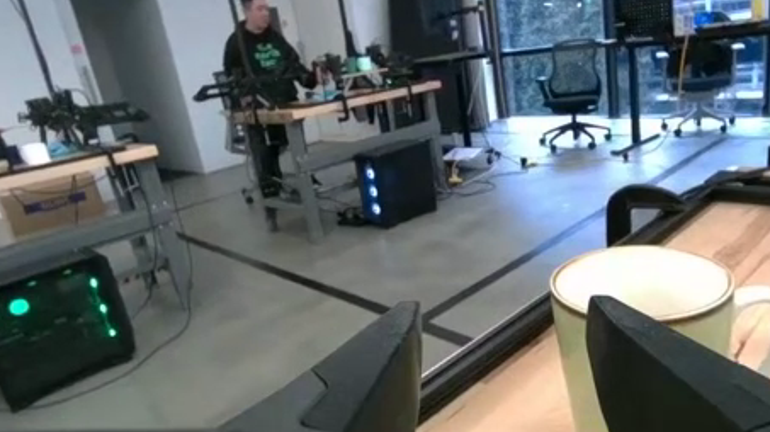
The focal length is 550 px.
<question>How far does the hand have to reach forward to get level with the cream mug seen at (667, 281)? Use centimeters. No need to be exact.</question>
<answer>16 cm</answer>
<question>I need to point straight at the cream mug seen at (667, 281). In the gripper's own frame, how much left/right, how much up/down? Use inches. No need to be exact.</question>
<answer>right 4 in, down 3 in</answer>
